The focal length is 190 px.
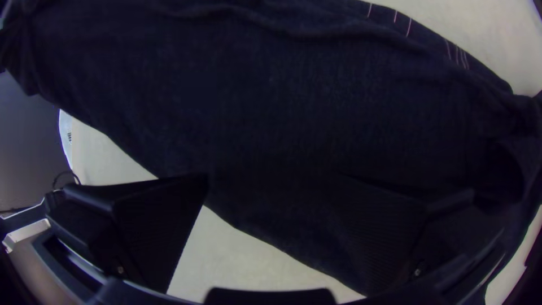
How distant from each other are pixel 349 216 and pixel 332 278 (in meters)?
0.088

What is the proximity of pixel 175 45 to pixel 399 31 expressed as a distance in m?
0.176

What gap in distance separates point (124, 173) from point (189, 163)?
15.8 cm

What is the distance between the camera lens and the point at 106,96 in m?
0.184

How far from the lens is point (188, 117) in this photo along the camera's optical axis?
0.140 meters

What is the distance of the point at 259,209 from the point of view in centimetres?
11.8

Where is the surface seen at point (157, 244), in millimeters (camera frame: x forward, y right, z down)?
(56, -44, 45)

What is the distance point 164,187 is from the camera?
0.064m

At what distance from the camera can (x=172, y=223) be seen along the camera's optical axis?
68 mm

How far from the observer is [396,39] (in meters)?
0.087

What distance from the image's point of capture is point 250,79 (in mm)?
122

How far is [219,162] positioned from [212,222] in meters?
0.067

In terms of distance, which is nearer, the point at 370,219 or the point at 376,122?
the point at 370,219

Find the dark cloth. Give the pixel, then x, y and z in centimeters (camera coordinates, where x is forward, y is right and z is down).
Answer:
[271,101], at (11.6, 0.0, -1.6)

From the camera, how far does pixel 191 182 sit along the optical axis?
8.5 centimetres

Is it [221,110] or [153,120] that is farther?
[153,120]

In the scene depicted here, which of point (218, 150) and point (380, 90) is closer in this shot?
point (380, 90)

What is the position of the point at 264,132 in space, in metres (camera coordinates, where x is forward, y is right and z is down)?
(0.117, -0.004, 0.002)
